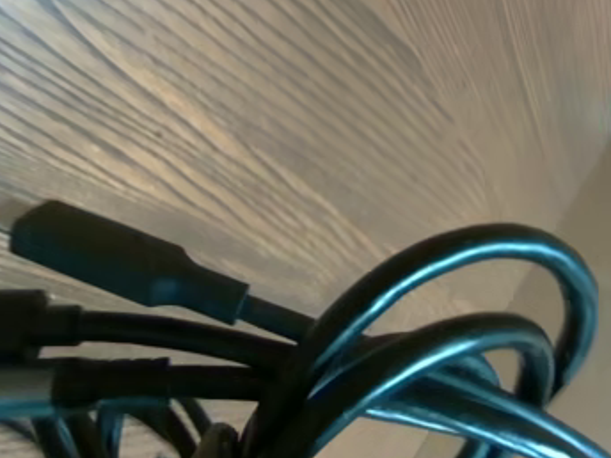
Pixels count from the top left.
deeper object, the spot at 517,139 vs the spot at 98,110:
the spot at 517,139
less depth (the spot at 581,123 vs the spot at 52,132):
the spot at 52,132
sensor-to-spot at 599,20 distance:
66.2 centimeters
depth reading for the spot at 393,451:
82.3 centimeters
